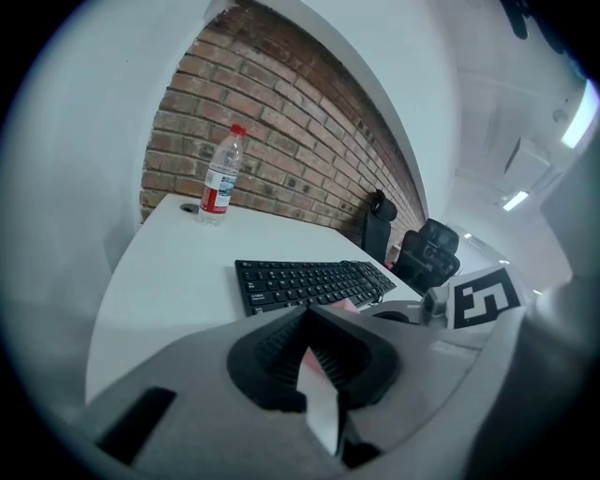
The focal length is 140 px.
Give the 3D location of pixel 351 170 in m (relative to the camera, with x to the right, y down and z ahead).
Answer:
(0.249, -0.362, 0.684)

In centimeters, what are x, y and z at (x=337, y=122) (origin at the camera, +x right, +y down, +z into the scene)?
(14.7, -50.3, 50.0)

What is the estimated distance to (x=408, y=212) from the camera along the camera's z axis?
1.511 m

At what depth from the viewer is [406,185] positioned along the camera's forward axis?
113.2 cm

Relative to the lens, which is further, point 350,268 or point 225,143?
point 350,268

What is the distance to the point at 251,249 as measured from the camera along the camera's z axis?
29.2cm

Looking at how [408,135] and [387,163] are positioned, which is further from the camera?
[387,163]

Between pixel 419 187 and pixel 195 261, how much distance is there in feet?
5.674

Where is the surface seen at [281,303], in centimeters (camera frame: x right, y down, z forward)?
(-2.9, 8.5, 17.3)

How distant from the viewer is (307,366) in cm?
13.6

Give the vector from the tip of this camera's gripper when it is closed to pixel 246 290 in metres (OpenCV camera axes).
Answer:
(-0.081, 0.012, 0.055)

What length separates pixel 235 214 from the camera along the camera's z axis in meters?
0.419

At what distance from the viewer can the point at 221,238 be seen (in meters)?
0.275

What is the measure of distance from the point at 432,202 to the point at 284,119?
2.201m

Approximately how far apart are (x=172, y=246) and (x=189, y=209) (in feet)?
0.571

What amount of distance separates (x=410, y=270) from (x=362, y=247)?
69.4 centimetres

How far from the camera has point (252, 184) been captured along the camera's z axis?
0.473 m

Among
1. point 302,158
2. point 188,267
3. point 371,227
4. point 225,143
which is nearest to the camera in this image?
point 188,267

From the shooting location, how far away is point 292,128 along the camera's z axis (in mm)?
435

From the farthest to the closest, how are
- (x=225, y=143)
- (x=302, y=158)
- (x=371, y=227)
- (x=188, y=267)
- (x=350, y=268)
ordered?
(x=371, y=227), (x=302, y=158), (x=350, y=268), (x=225, y=143), (x=188, y=267)

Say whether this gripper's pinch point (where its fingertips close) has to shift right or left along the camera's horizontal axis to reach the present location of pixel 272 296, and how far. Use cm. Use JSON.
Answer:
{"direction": "left", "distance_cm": 4.9}

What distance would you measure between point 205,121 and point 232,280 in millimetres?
451

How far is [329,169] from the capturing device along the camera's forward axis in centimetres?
61.3

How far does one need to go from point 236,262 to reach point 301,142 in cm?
50.3

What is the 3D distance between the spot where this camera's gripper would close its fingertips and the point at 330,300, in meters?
0.120

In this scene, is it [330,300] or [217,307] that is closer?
[217,307]

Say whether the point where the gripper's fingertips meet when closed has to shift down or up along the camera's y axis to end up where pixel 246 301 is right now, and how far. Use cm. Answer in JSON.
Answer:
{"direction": "down", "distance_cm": 2.1}
